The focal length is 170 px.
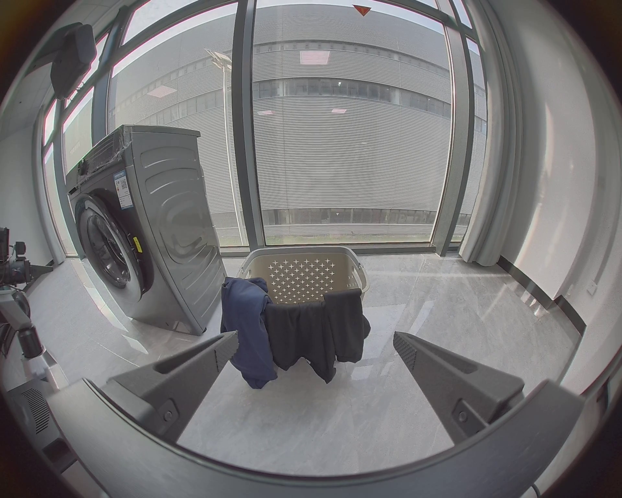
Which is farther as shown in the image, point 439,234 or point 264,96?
point 439,234

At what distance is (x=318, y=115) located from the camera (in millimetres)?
886

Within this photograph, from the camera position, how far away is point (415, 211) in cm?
121.1

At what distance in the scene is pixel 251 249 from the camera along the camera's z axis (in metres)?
1.137

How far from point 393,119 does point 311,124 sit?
555mm

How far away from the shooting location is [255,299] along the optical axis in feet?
1.283

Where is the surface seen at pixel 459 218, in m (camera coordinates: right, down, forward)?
(1.253, -0.258, 1.130)

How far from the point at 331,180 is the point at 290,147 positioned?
347mm

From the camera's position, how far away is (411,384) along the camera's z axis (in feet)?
1.478

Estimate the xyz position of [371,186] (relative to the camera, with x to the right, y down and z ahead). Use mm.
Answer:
(427, -437, 1118)

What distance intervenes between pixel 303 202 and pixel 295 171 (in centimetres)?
21.5

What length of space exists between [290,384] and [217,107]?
1.499 meters

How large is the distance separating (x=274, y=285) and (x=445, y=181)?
1456 mm

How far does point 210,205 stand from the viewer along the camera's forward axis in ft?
3.684

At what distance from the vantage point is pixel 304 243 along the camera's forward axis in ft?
4.319

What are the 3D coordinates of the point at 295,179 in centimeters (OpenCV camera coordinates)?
(-10.5, -46.1, 108.3)

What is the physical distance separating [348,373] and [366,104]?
56.34 inches

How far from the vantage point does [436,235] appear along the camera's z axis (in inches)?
49.13

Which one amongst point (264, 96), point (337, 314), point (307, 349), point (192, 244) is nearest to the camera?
point (337, 314)

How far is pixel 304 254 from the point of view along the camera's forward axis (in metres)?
0.637

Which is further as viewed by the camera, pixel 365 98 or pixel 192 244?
pixel 365 98

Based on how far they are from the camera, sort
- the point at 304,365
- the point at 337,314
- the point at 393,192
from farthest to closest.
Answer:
the point at 393,192, the point at 304,365, the point at 337,314
